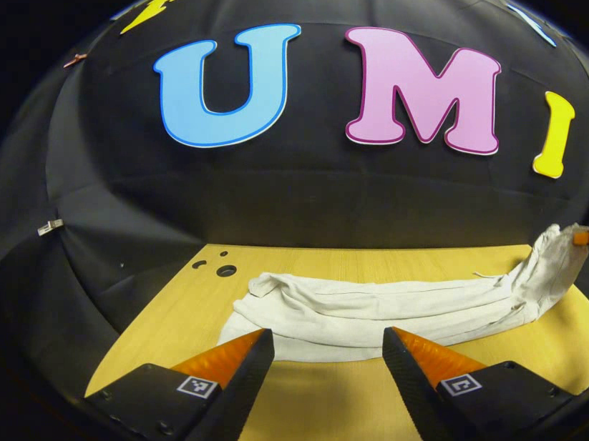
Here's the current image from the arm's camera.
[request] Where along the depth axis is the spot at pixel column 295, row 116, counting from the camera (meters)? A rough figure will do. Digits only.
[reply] 0.40
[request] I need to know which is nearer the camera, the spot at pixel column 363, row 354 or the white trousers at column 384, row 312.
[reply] spot at pixel column 363, row 354
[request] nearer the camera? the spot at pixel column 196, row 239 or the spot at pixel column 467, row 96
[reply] spot at pixel column 467, row 96
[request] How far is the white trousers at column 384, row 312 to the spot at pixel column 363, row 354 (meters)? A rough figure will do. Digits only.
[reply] 0.11
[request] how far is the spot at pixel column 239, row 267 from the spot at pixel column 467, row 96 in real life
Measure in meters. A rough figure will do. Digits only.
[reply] 0.69
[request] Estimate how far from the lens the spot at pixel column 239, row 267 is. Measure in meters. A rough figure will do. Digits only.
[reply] 0.55
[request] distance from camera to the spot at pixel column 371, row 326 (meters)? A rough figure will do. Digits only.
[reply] 0.33
